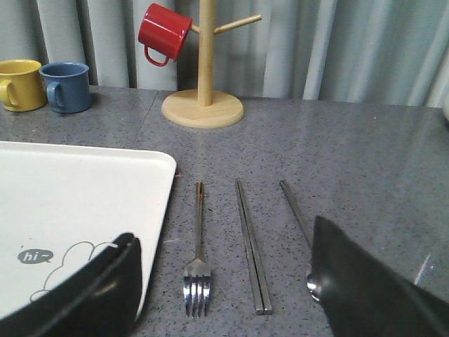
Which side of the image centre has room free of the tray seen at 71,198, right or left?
Right.

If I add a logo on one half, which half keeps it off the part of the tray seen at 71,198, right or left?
Right.

